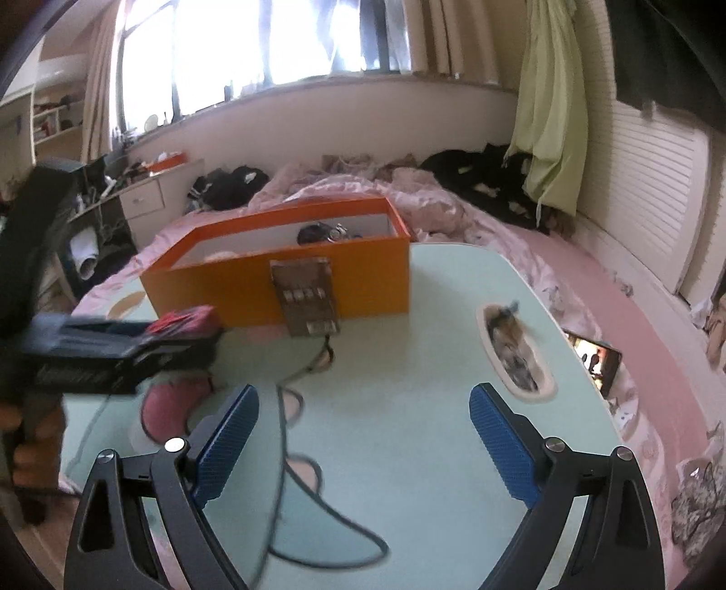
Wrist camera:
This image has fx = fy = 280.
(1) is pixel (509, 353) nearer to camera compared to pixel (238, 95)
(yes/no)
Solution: Yes.
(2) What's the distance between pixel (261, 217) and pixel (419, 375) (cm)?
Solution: Roughly 24.8 cm in a straight line.
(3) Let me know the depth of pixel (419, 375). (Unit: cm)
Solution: I'd say 17.3 cm.
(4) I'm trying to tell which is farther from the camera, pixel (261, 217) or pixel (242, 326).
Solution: Pixel (261, 217), by depth.
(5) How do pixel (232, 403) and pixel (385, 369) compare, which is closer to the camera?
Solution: Pixel (232, 403), it seems.
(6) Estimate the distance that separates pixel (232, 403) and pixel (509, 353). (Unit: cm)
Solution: Best guess: 17.8 cm.
